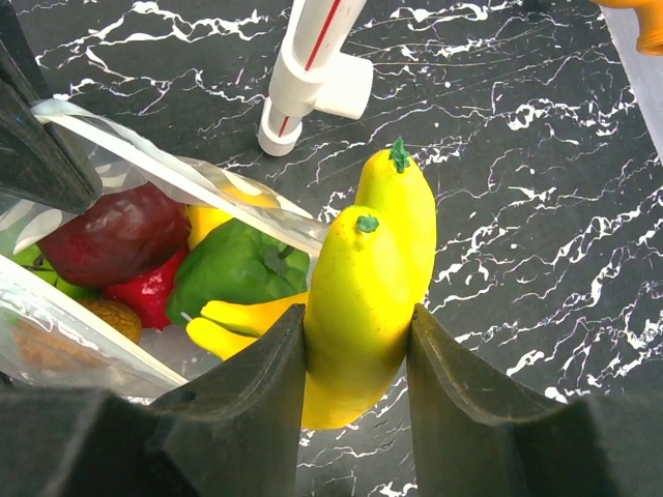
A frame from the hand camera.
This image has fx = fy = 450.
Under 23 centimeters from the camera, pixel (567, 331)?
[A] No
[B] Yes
A
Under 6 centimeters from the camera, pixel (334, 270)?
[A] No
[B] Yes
A
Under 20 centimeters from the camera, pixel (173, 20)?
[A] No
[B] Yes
A
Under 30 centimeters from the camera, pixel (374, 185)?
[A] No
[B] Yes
B
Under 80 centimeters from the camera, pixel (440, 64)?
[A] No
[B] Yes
B
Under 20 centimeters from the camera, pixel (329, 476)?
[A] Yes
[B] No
B
